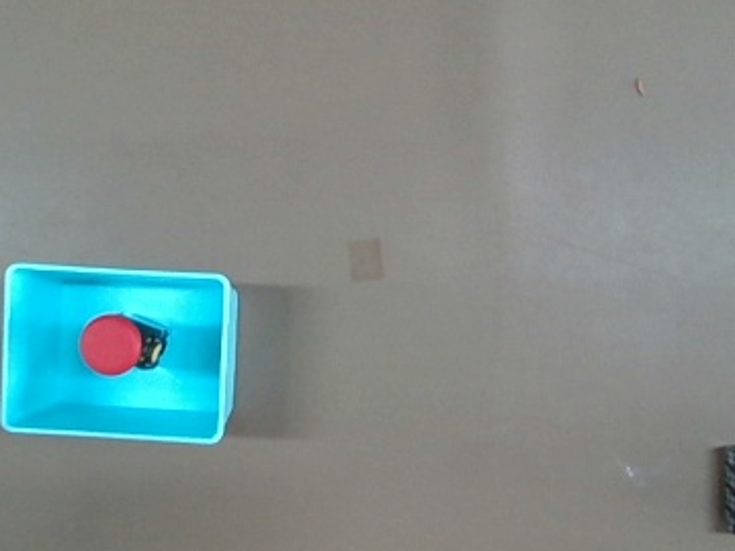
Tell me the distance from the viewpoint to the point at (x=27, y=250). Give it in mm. 572 mm.
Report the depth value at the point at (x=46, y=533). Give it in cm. 56.6 cm.
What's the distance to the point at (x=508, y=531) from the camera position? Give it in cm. 56.4 cm.
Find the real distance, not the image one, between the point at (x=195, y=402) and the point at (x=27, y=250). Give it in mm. 163 mm.
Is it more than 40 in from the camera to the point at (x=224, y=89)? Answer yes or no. No.
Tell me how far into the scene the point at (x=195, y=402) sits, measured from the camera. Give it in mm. 568 mm.
